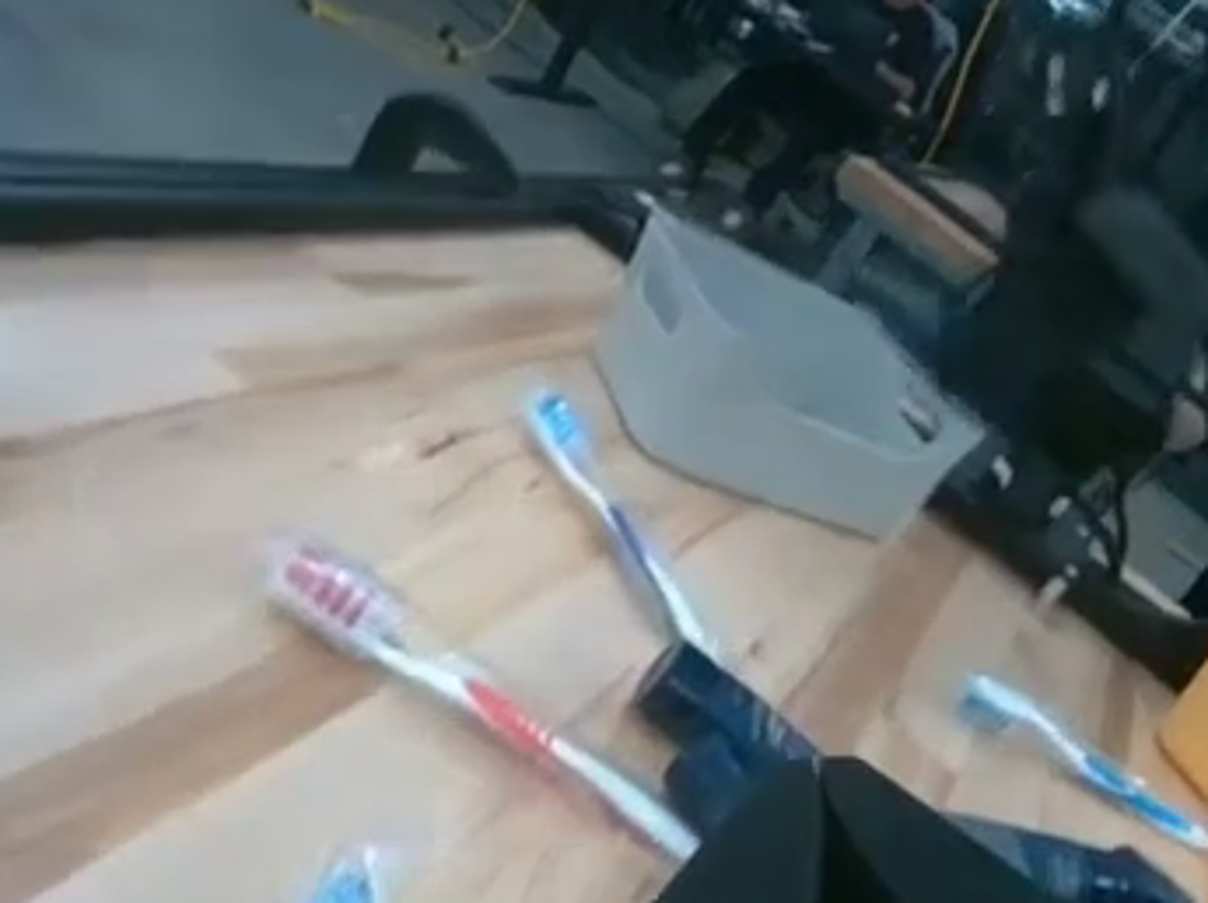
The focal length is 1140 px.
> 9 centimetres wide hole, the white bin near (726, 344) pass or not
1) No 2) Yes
1
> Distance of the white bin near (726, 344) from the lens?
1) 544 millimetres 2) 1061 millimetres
1
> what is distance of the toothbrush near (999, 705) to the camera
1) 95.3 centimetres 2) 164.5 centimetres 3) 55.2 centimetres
3
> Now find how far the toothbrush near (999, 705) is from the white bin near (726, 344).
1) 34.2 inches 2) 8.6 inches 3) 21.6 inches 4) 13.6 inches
2
